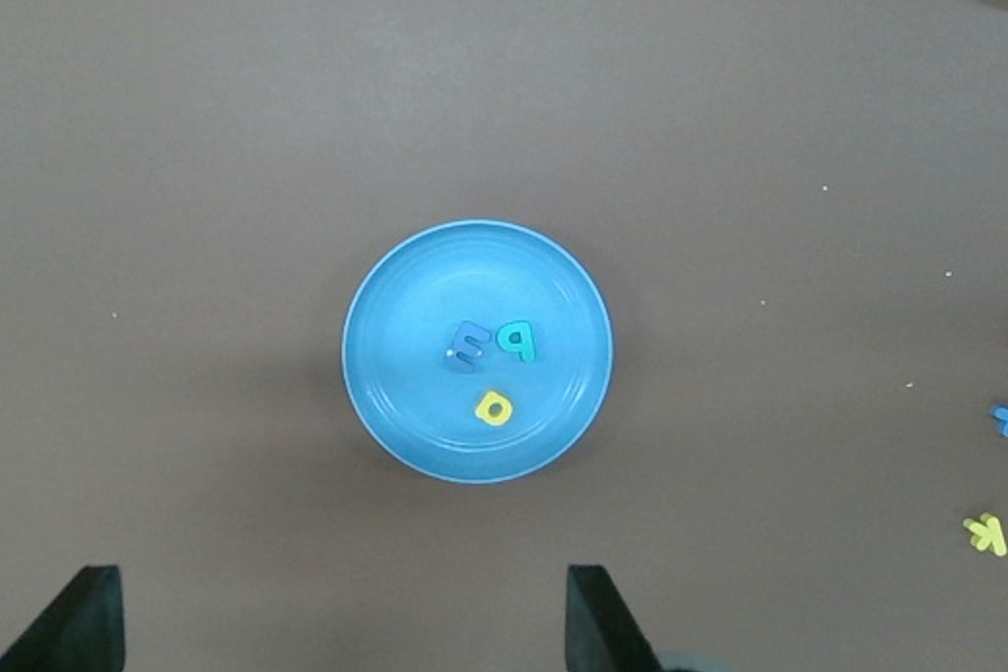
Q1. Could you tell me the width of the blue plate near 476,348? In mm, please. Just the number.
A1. 196

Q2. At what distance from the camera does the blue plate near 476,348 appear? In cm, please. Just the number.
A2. 56.7

